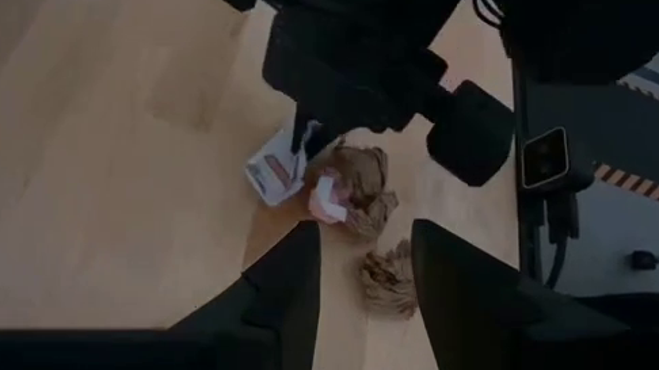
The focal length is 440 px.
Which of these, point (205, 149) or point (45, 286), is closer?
point (45, 286)

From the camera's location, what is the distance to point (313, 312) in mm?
95

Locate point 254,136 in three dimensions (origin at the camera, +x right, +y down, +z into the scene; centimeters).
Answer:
(-5.2, -3.4, 30.1)

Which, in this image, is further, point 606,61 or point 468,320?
point 606,61

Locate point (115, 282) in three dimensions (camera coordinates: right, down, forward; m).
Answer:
(-0.117, 0.053, 0.242)

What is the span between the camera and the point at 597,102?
1650 millimetres

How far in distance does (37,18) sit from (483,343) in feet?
1.084

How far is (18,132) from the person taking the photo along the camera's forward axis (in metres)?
0.253

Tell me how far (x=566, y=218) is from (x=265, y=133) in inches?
9.03

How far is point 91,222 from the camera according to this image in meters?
0.249

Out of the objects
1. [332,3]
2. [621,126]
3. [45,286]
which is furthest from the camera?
[621,126]

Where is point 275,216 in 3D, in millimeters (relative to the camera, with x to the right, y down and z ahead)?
(-35, 20, 286)

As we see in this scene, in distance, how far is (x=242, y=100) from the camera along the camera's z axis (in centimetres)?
30.8

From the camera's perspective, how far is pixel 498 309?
6.6cm

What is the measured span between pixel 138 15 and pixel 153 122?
0.284 feet

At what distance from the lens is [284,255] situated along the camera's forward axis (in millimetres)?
85

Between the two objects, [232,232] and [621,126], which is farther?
[621,126]

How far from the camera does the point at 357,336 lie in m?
0.276

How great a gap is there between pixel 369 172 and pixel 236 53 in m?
0.133

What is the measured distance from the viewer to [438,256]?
0.087 metres

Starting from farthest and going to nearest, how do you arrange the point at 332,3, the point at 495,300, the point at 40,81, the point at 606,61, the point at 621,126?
the point at 621,126 > the point at 40,81 > the point at 332,3 > the point at 606,61 > the point at 495,300

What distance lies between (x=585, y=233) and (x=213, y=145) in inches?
56.46

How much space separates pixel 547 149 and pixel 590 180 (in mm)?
39
